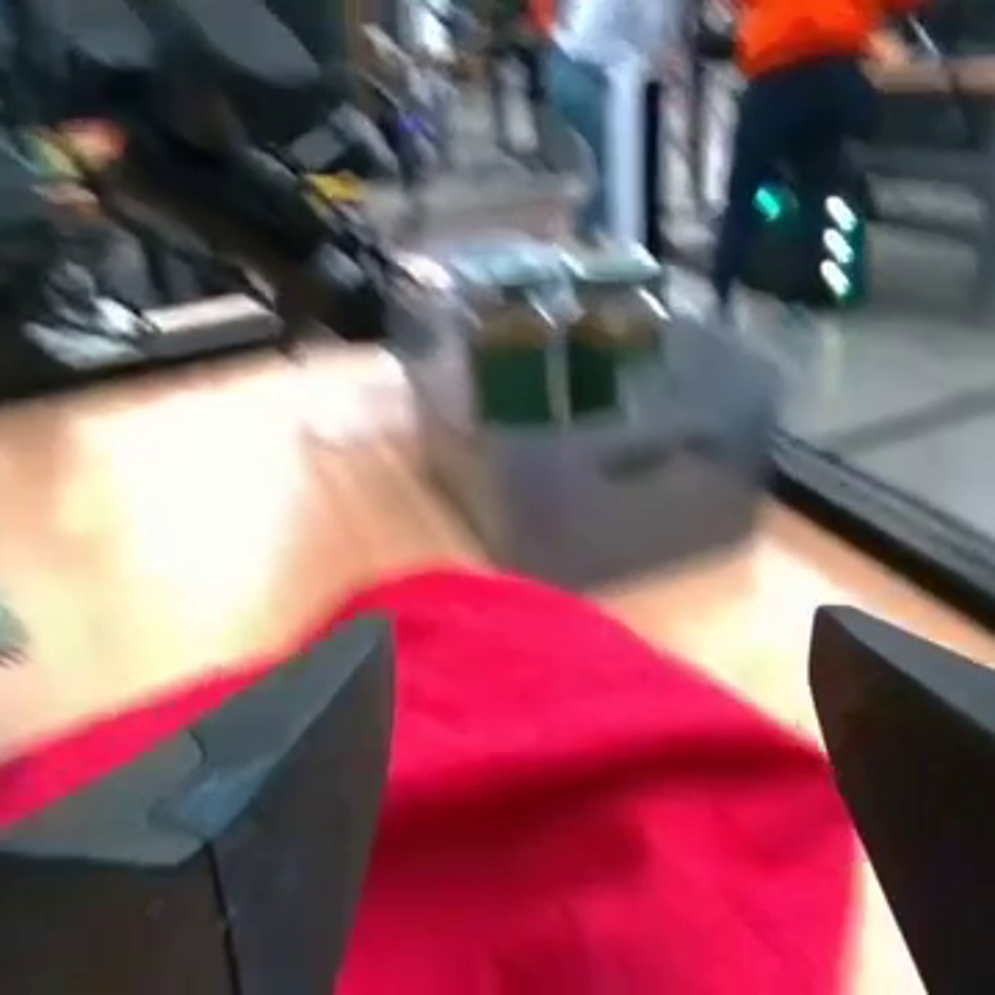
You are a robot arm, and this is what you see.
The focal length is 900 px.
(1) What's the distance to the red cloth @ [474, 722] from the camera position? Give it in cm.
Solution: 25.5
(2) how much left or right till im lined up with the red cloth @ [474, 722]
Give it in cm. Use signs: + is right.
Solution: -2.6
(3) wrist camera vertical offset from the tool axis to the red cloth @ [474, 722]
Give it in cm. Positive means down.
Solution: +9.3
